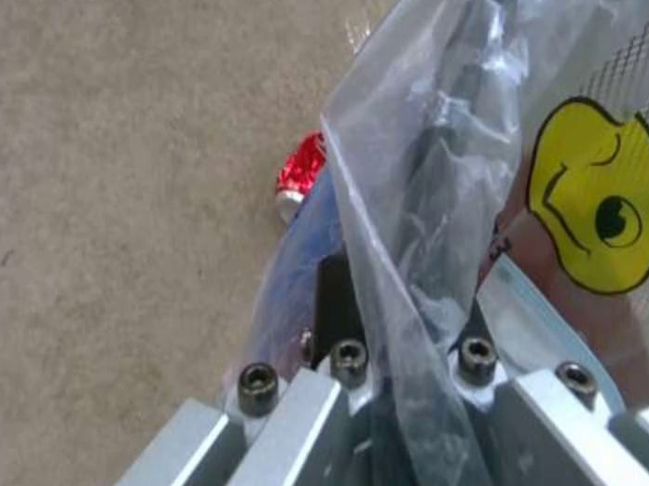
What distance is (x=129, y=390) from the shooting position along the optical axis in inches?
16.42

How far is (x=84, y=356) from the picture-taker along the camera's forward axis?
41.7 cm

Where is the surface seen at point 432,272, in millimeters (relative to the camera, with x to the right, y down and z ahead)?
(25, 5, 103)

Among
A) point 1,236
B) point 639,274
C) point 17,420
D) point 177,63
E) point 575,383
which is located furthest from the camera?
point 177,63

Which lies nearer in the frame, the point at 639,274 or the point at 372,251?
the point at 372,251

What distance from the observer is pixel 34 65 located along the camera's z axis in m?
0.506

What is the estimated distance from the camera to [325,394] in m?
0.083

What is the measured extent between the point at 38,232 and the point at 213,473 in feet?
1.472

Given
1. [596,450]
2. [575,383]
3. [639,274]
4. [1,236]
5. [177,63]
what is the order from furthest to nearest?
[177,63], [1,236], [639,274], [575,383], [596,450]

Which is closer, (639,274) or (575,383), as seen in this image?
(575,383)

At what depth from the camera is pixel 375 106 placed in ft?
0.361

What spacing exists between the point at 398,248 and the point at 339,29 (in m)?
0.586

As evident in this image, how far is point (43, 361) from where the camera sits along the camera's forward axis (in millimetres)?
407

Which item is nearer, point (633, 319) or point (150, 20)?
point (633, 319)

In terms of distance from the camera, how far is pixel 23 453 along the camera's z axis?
14.98 inches

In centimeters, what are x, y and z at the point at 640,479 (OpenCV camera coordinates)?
(4.5, 2.6, 6.3)

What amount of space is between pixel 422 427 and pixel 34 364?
0.420 metres

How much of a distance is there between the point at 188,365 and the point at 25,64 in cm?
31.2

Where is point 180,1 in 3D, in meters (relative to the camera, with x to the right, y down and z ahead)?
(-0.184, -0.233, 0.591)

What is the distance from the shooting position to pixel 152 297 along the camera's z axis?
451mm

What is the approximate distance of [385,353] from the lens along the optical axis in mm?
96

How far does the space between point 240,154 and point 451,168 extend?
45.1 cm
